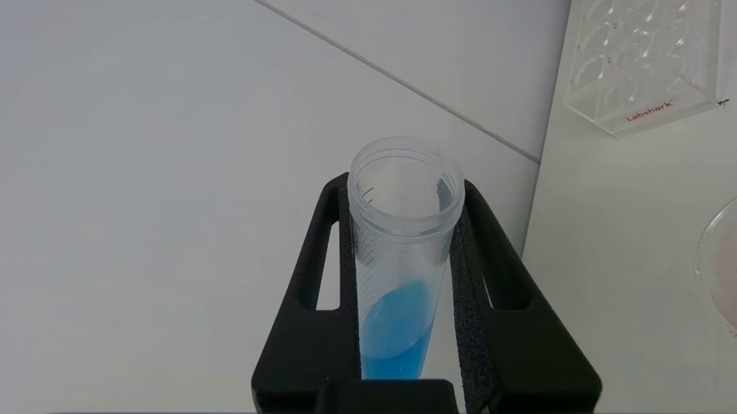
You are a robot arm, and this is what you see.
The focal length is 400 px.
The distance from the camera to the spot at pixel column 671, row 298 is 11.9in.
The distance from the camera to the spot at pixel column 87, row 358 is 11.0in.
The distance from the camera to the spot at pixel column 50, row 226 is 11.2in.
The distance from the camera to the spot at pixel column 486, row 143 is 18.4in.
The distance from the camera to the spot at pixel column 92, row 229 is 11.6in.
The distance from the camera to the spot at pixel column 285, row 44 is 14.9in.
